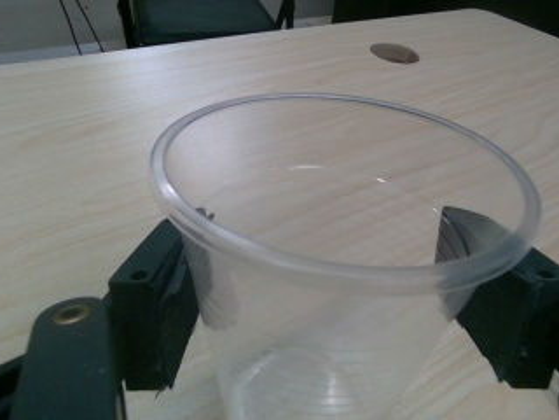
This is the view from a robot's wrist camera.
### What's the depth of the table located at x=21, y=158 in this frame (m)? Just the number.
0.209

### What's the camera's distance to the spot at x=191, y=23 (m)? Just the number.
1.009

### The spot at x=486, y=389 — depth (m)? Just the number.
0.140

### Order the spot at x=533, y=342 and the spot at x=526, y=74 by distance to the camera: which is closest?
spot at x=533, y=342

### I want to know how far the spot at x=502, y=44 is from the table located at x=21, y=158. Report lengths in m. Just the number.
0.473

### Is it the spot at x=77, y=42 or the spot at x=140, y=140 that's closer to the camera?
spot at x=140, y=140

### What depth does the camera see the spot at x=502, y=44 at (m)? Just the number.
0.420

